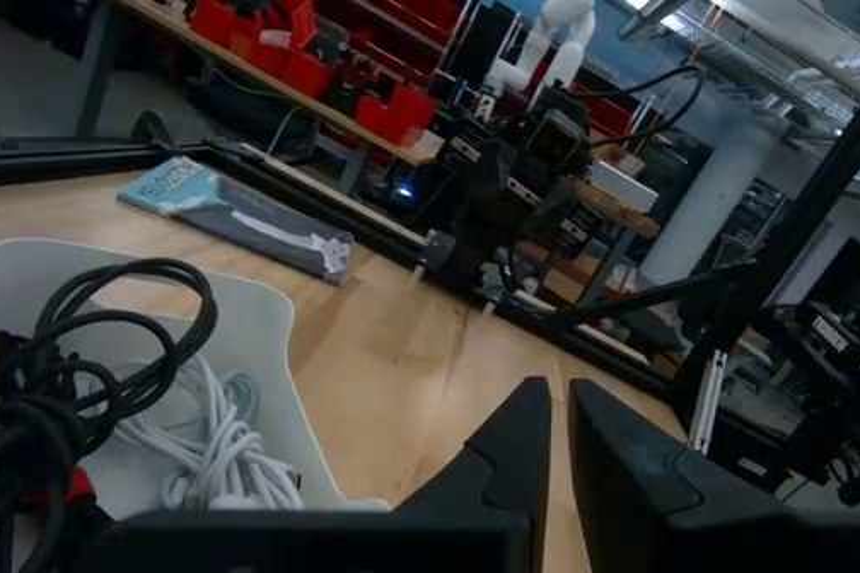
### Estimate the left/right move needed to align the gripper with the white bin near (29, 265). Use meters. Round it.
Left: 0.25 meters.

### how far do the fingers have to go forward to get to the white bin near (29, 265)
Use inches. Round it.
Around 6 inches.

